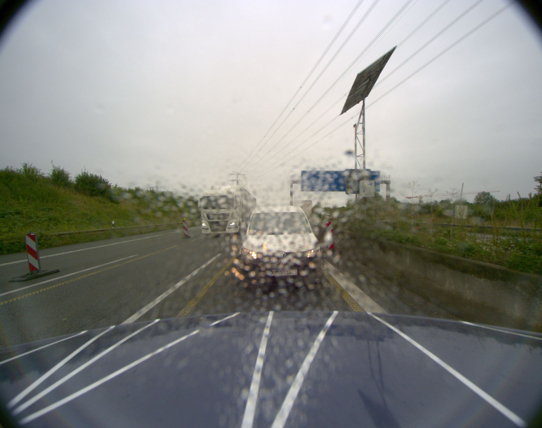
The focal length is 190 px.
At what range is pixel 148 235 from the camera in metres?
17.8

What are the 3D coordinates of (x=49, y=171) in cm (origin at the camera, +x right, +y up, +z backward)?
(-2451, 495, -2098)

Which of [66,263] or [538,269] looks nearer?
[538,269]

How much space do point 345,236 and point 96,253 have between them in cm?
1146

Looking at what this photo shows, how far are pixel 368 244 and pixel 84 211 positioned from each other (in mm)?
25260

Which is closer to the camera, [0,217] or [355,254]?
[355,254]

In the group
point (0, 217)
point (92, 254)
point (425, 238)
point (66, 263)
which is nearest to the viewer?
point (425, 238)

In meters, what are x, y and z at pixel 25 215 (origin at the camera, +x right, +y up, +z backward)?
(-18.29, 0.04, -14.11)

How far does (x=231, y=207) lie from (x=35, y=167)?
23.4m

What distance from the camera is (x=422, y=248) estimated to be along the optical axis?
167 inches

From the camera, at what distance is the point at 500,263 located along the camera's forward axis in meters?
2.99

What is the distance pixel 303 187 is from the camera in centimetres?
3863

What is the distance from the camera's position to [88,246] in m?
11.4

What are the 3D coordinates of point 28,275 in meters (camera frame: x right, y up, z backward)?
(-6.53, -1.60, -5.10)

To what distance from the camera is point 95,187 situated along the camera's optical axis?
80.0 ft

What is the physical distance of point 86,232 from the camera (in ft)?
42.9

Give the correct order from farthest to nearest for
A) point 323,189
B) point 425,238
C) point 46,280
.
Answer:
point 323,189
point 46,280
point 425,238

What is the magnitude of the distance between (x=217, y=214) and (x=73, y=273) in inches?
302

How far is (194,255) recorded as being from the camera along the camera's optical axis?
26.9 ft

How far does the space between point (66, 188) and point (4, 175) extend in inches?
219

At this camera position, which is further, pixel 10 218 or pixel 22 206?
pixel 22 206

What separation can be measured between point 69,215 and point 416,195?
25.9m

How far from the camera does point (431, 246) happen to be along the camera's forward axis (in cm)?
476
